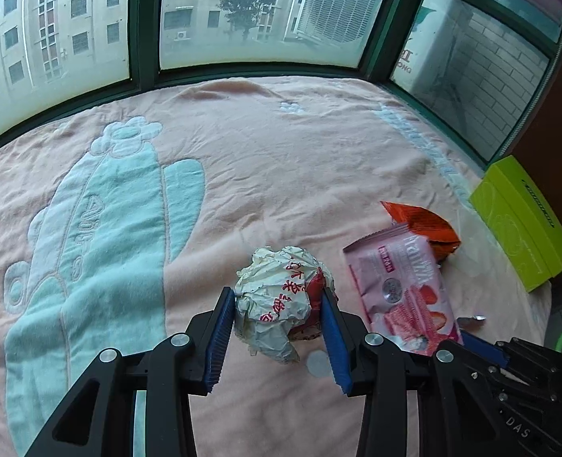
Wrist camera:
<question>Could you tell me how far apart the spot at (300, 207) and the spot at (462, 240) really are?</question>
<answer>It's about 23.1 cm.</answer>
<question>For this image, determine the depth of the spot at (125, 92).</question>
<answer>Estimated at 31.9 cm.</answer>
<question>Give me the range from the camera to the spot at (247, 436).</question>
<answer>Approximately 11.6 cm.</answer>
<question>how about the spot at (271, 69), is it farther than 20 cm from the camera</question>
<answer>yes</answer>
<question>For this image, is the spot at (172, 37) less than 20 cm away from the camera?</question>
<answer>no</answer>
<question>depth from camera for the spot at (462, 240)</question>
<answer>About 26.6 cm from the camera.</answer>
